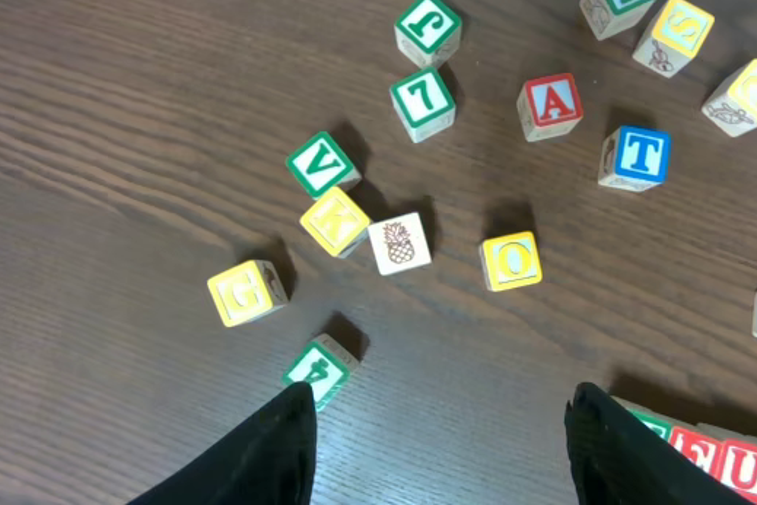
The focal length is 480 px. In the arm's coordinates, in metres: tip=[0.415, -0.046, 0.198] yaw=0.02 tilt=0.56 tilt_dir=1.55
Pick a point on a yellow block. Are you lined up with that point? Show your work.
Yellow block: at (336, 221)
Going straight down, the gripper lands at: (427, 329)
Offset right in the picture: about -0.053 m
Offset up in the picture: about 0.063 m
Picture right, in the arm's axes = (cos(yaw), sin(yaw)) = (cos(0.02), sin(0.02)) = (1.000, 0.020)
Picture up, in the arm's axes = (-sin(yaw), cos(yaw)) = (-0.020, 1.000)
Move = offset right * picture right + offset up * picture up = -0.053 * (1.000, 0.020) + 0.063 * (-0.020, 1.000) = (-0.054, 0.062) m
New position = tip + move = (0.415, -0.046) + (-0.054, 0.062) = (0.361, 0.016) m
Length of the move = sqrt((-0.054)^2 + 0.062^2) = 0.082 m
Lined up (within 0.02 m)? 0.082 >= 0.02, so no
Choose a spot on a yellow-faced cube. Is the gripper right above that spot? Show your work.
Yellow-faced cube: at (511, 261)
Going straight down, the gripper lands at: (427, 329)
Offset right in the picture: about 0.047 m
Offset up in the picture: about 0.041 m
Picture right, in the arm's axes = (cos(yaw), sin(yaw)) = (cos(0.02), sin(0.02)) = (1.000, 0.020)
Picture up, in the arm's axes = (-sin(yaw), cos(yaw)) = (-0.020, 1.000)
Move = offset right * picture right + offset up * picture up = 0.047 * (1.000, 0.020) + 0.041 * (-0.020, 1.000) = (0.046, 0.042) m
New position = tip + move = (0.415, -0.046) + (0.046, 0.042) = (0.461, -0.004) m
Length of the move = sqrt(0.046^2 + 0.042^2) = 0.062 m
Lined up (within 0.02 m)? 0.062 >= 0.02, so no
